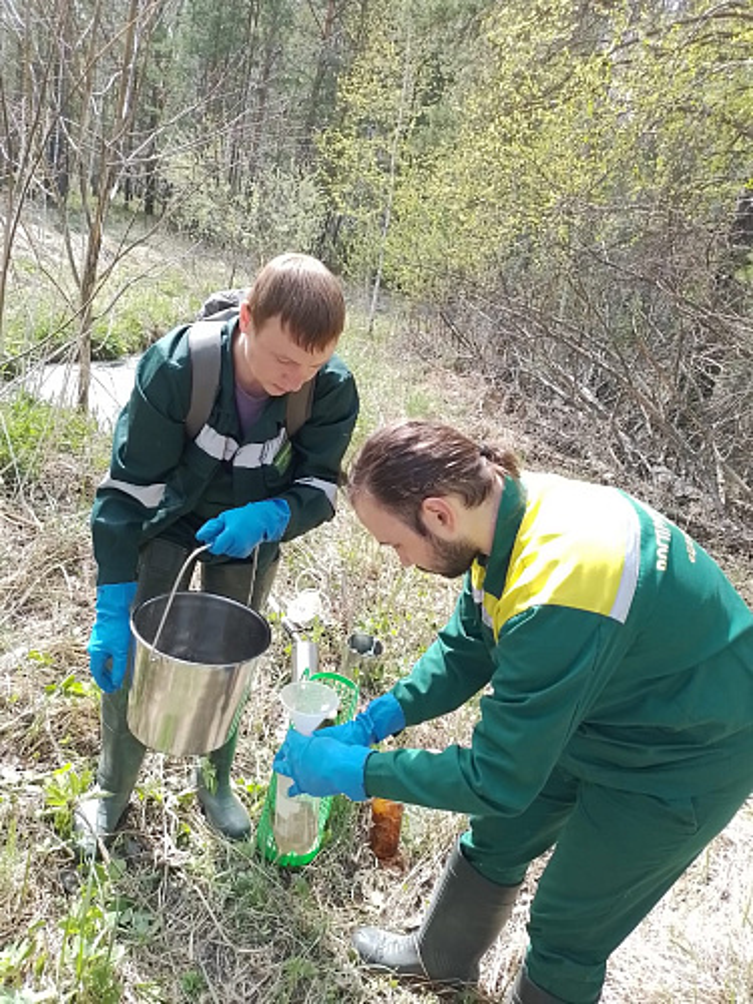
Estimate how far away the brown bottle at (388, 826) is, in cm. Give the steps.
Opposite edges: (388, 800), (382, 861)
Real span ≈ 19.3 cm
Apparent span = √((388 - 382)² + (861 - 800)²) = 61 px
Focal length ≈ 750 px
Distance = focal length × real span / apparent span = 750 × 19.3 / 61 = 237.3 cm
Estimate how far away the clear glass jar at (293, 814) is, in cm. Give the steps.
Opposite edges: (289, 777), (283, 854)
Real span ≈ 22.0 cm
Apparent span = √((289 - 283)² + (854 - 777)²) = 77 px
Distance = focal length × real span / apparent span = 750 × 22.0 / 77 = 214.3 cm
